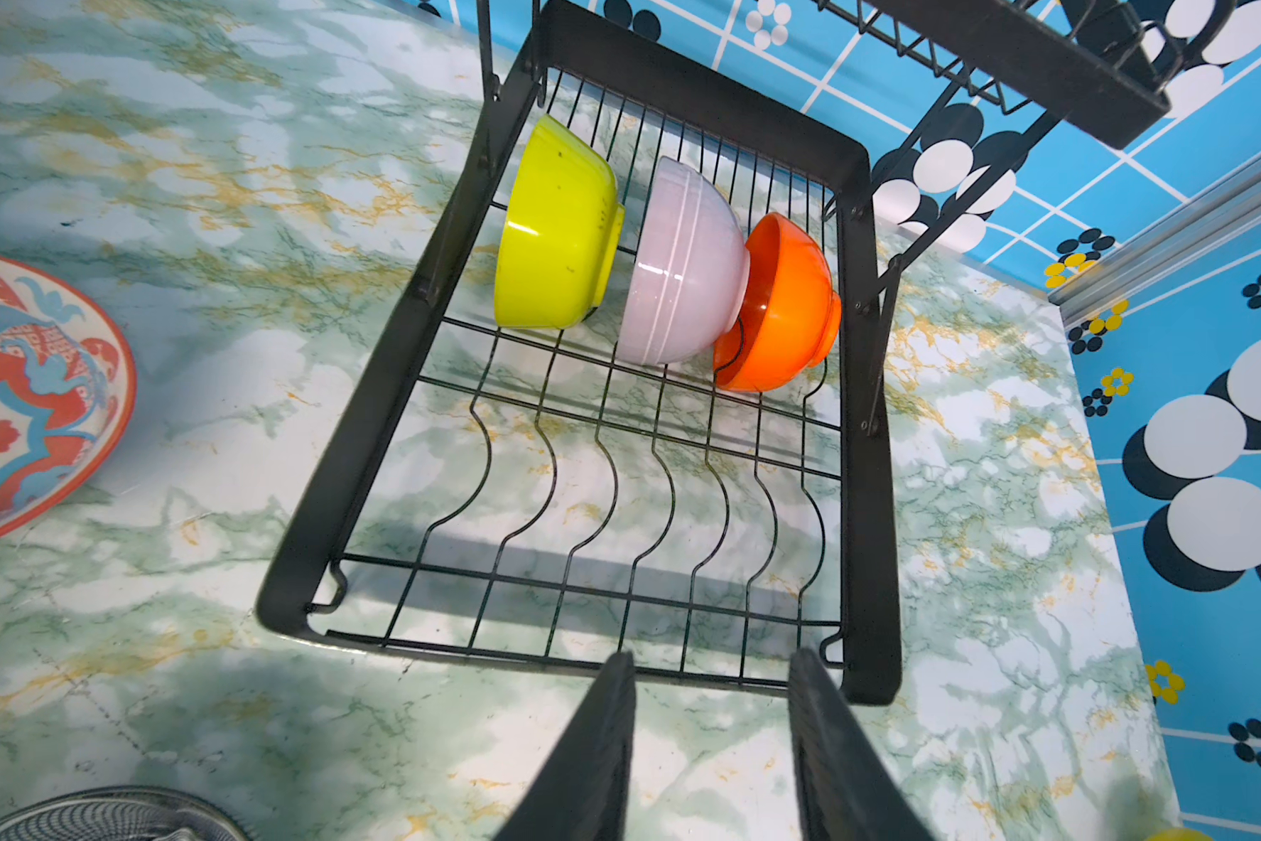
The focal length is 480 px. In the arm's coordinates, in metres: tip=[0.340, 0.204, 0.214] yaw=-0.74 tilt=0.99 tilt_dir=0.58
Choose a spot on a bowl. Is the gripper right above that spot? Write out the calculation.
Bowl: pixel (565, 217)
Where the gripper would land: (571, 672)
Error right in the image ≈ -0.042 m
Error up in the image ≈ 0.191 m
Image right, in the arm's axes = (cos(yaw), sin(yaw)) = (cos(-0.74), sin(-0.74)) = (0.738, -0.674)
Image up, in the arm's axes = (-sin(yaw), cos(yaw)) = (0.674, 0.738)
Move = error right * image right + error up * image up = -0.042 * (0.738, -0.674) + 0.191 * (0.674, 0.738) = (0.098, 0.169) m
Goal = tip + move = (0.340, 0.204) + (0.098, 0.169) = (0.438, 0.373) m
Length of the move = sqrt(0.098^2 + 0.169^2) = 0.195 m
Lined up (within 0.02 m)? 0.195 >= 0.02, so no
